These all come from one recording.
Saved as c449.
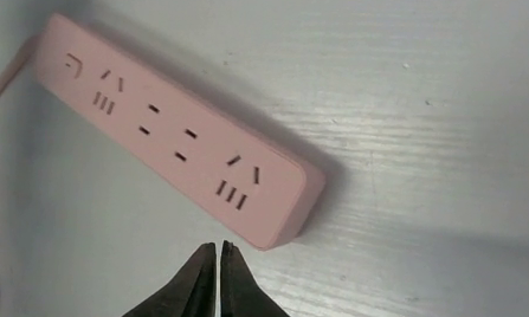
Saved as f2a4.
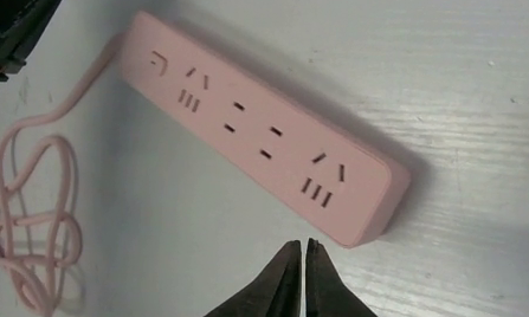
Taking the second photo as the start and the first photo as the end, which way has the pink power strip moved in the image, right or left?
left
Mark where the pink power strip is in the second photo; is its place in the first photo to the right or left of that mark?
left
